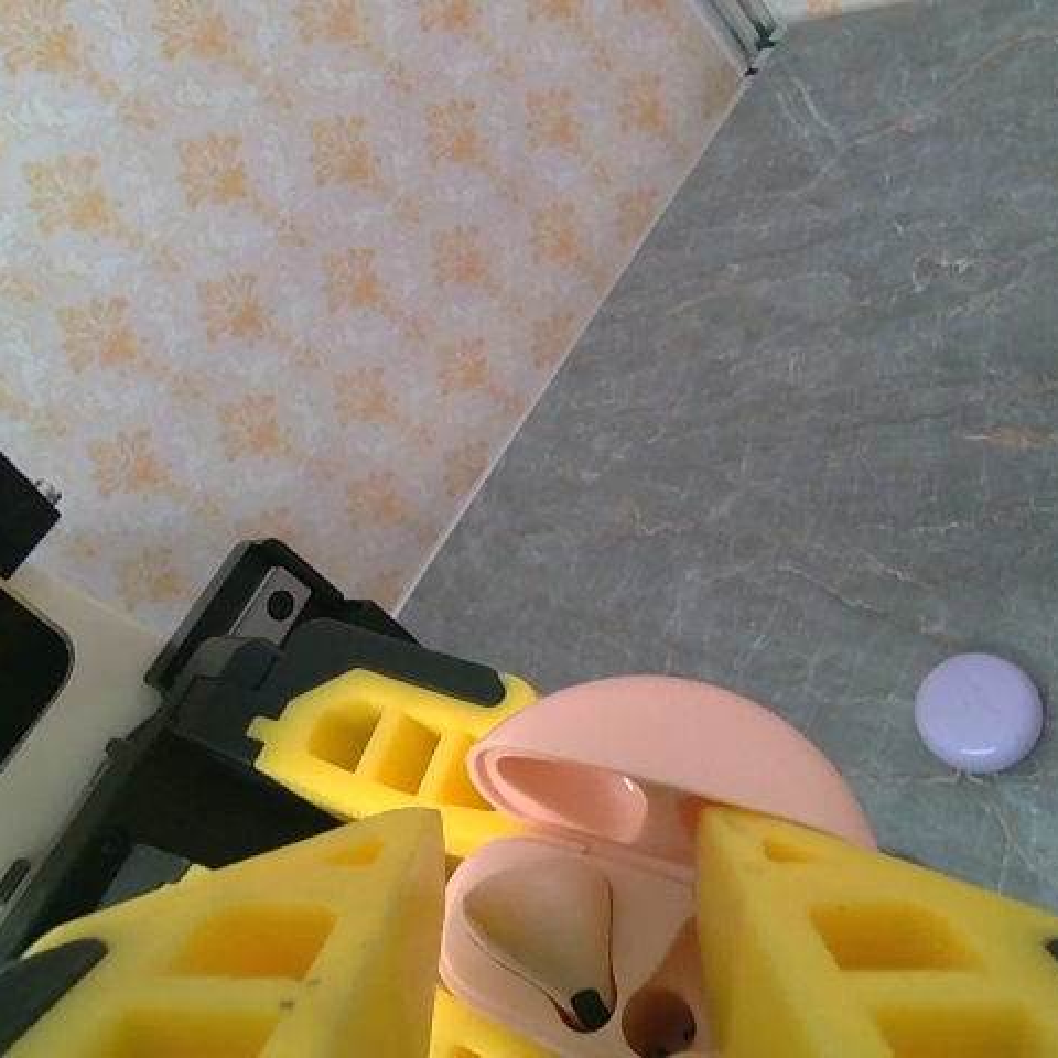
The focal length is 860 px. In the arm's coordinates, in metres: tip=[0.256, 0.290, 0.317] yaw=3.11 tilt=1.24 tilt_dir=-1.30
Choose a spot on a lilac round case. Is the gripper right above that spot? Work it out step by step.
Lilac round case: pixel (977, 710)
Spot straight below the gripper: (606, 858)
Offset right in the picture: about -0.022 m, ignoring height (the point only appears right of the landing spot because of the viewpoint)
Offset up in the picture: about 0.126 m
Picture right, in the arm's axes = (cos(yaw), sin(yaw)) = (cos(3.11), sin(3.11)) = (-1.000, 0.032)
Picture up, in the arm's axes = (-sin(yaw), cos(yaw)) = (-0.032, -1.000)
Move = offset right * picture right + offset up * picture up = -0.022 * (-1.000, 0.032) + 0.126 * (-0.032, -1.000) = (0.018, -0.127) m
Goal = tip + move = (0.256, 0.290) + (0.018, -0.127) = (0.274, 0.163) m
Distance to move = sqrt(0.018^2 + (-0.127)^2) = 0.128 m
Lined up (within 0.02 m)? 0.128 >= 0.02, so no
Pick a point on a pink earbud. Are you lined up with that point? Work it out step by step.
Pink earbud: pixel (543, 929)
Spot straight below the gripper: (606, 858)
Offset right in the picture: about -0.007 m
Offset up in the picture: about -0.006 m
Picture right, in the arm's axes = (cos(yaw), sin(yaw)) = (cos(3.11), sin(3.11)) = (-1.000, 0.032)
Picture up, in the arm's axes = (-sin(yaw), cos(yaw)) = (-0.032, -1.000)
Move = offset right * picture right + offset up * picture up = -0.007 * (-1.000, 0.032) + (-0.006) * (-0.032, -1.000) = (0.007, 0.006) m
Goal = tip + move = (0.256, 0.290) + (0.007, 0.006) = (0.263, 0.296) m
Distance to move = sqrt(0.007^2 + 0.006^2) = 0.009 m
Lined up (within 0.02 m)? 0.009 < 0.02, so yes
